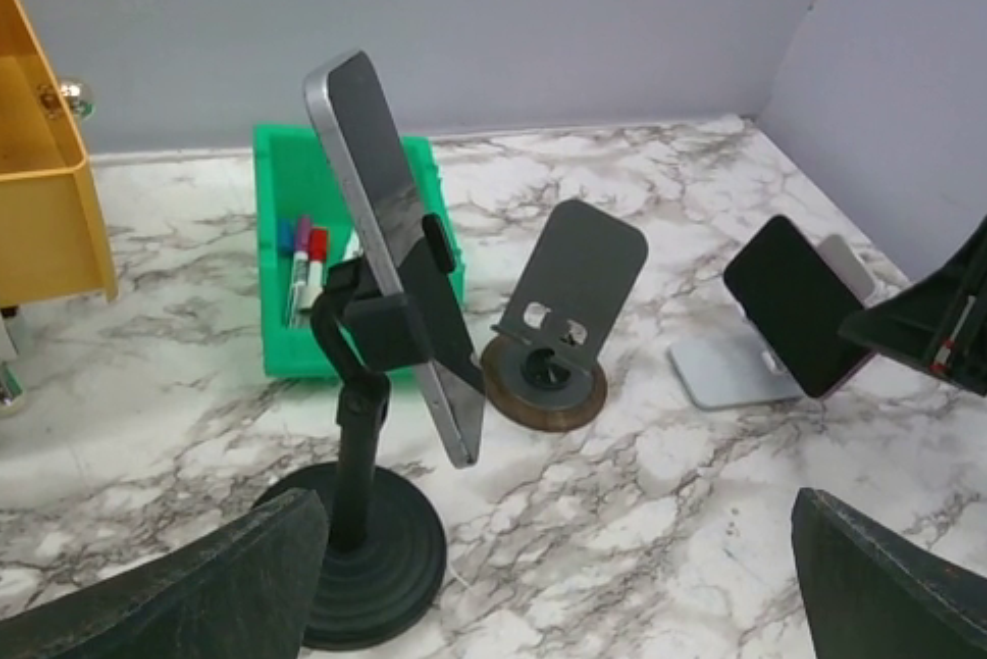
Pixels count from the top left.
The z-distance from the camera to the slim phone at <784, 284> is 57.6 centimetres.
The true length of the slim phone at <784, 284>, not its pixel size, is 12.3 centimetres.
In reality, the slim phone at <784, 284> is 6.9 centimetres wide.
Along the camera's viewing axis, the black phone stand at <386, 555> is 43.9 centimetres out.
Measured in 3D, the distance from the slim phone at <784, 284> to the black phone stand at <386, 555> is 33.3 centimetres.
